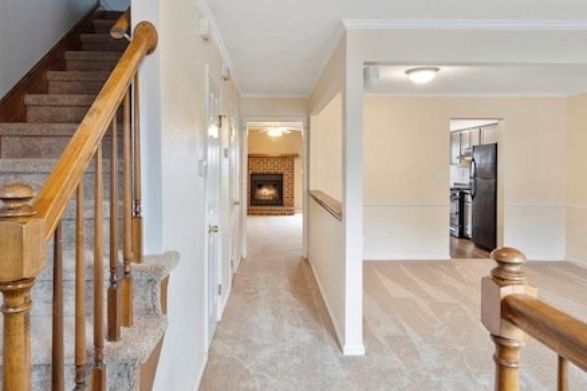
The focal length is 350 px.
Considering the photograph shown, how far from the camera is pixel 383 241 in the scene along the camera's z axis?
516 cm

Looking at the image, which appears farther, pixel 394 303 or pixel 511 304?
pixel 394 303

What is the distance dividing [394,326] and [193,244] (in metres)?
1.90

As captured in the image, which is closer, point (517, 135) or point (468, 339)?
point (468, 339)

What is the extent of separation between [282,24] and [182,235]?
1632 millimetres

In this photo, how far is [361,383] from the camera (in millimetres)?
2294

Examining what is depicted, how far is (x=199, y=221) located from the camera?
2122mm

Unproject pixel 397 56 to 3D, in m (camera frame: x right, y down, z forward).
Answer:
(0.71, -0.98, 2.46)

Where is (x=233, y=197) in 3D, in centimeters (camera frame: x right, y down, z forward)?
(-74, 1, 429)

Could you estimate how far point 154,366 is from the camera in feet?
4.24

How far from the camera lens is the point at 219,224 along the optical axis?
2.95 metres

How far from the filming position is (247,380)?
225 cm

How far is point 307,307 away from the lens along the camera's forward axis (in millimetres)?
3393

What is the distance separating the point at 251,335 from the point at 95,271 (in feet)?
6.78

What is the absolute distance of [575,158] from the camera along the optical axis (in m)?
4.90

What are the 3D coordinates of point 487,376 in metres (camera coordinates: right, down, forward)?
(1.18, 1.11, 2.41)

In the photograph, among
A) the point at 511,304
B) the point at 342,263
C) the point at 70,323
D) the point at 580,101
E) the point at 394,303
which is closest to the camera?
the point at 511,304

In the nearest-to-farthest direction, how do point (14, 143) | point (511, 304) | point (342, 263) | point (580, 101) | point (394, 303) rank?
point (511, 304) < point (14, 143) < point (342, 263) < point (394, 303) < point (580, 101)

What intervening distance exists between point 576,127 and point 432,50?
358 cm

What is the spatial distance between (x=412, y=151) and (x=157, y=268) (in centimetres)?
446

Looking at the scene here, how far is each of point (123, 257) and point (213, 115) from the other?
166 cm

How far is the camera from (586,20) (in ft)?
8.02
